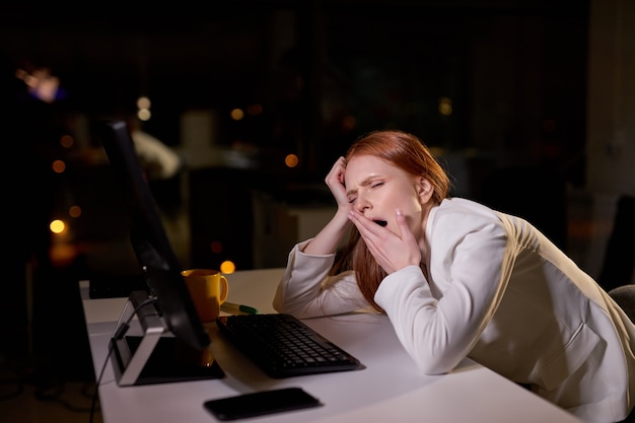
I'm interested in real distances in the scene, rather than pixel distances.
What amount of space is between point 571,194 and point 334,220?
3706 mm

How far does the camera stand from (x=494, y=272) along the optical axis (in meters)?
1.31

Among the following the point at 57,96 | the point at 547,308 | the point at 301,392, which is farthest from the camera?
the point at 57,96

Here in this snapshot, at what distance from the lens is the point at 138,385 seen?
4.01ft

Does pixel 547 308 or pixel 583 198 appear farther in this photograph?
pixel 583 198

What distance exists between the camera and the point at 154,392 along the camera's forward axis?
120 cm

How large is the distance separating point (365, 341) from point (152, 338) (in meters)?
0.47

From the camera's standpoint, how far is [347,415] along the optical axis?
3.61ft

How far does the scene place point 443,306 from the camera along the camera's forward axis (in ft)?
4.16

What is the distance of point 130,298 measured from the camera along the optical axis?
1370 mm

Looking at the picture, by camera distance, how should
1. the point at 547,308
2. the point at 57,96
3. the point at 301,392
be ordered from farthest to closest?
the point at 57,96 > the point at 547,308 > the point at 301,392

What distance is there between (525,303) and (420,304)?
30cm

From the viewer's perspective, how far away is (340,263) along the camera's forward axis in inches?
72.0

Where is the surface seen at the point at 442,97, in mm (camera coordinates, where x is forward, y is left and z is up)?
(4977, -818, 742)

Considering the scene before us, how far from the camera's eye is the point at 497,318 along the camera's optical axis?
1.52 metres

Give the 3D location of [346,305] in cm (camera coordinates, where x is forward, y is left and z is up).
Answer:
(173, -7, -21)

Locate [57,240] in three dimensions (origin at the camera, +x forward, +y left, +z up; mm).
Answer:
(4250, 1451, -164)

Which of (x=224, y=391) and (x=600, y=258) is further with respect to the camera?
(x=600, y=258)

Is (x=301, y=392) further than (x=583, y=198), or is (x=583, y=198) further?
(x=583, y=198)

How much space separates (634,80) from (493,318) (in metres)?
3.75

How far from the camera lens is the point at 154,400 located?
3.81ft

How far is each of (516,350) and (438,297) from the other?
217mm

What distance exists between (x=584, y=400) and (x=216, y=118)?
132 inches
